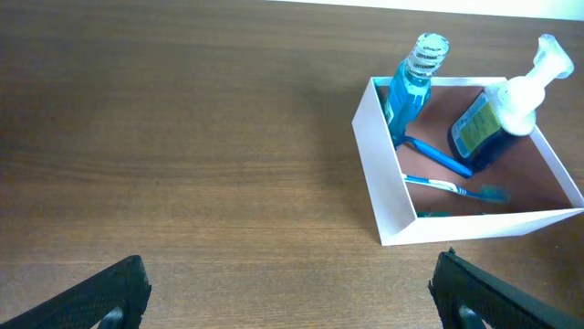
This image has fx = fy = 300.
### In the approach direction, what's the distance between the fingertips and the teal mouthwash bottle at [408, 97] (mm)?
244 mm.

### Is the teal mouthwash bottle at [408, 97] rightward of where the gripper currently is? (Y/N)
Y

